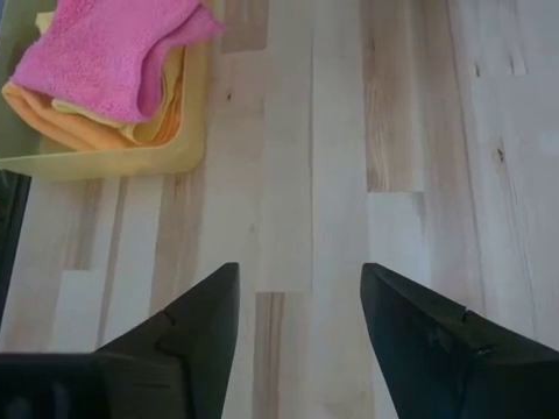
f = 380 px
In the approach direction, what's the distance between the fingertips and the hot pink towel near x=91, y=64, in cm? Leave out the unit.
21.0
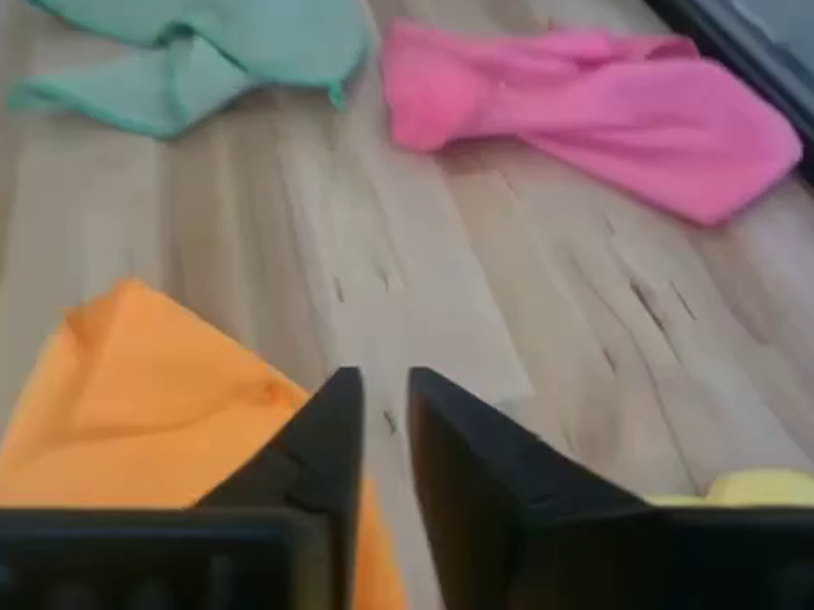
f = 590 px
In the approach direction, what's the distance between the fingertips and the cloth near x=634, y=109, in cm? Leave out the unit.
29.0
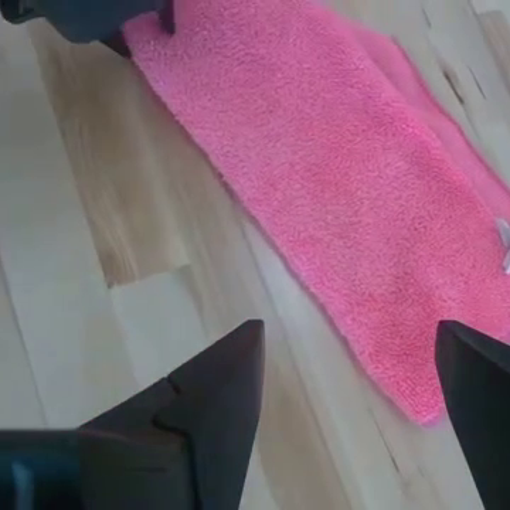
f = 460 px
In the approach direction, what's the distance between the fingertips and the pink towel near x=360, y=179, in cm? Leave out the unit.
19.1
